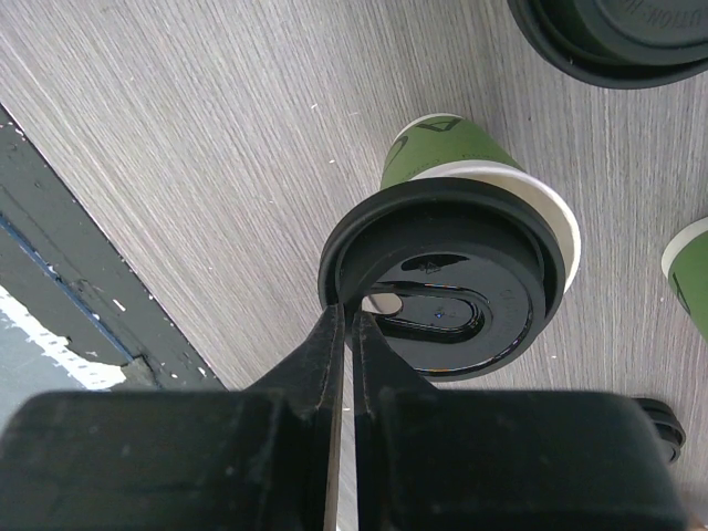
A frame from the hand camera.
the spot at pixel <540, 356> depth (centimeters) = 36.5
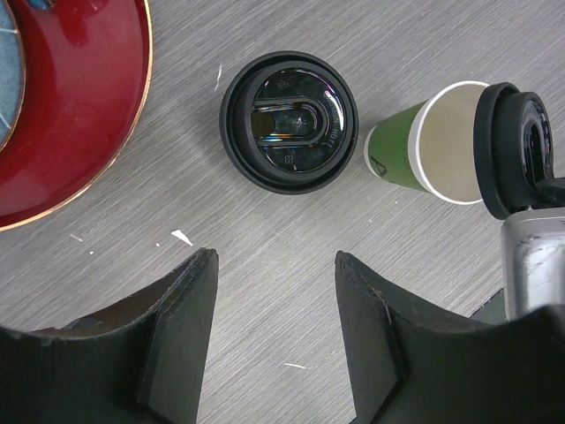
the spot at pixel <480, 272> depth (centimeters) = 40.2
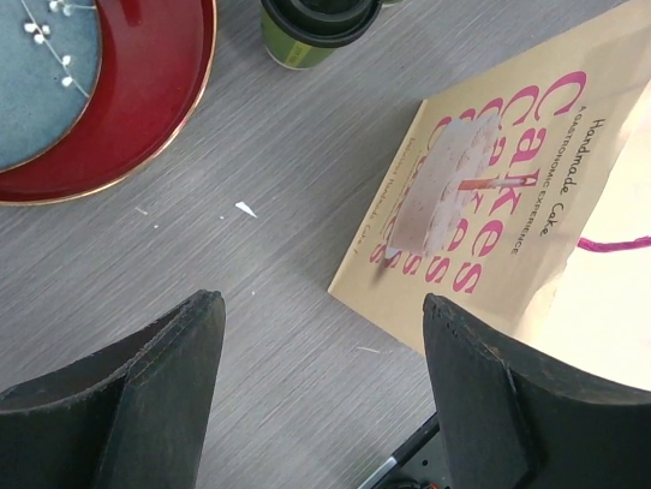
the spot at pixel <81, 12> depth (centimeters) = 36.0
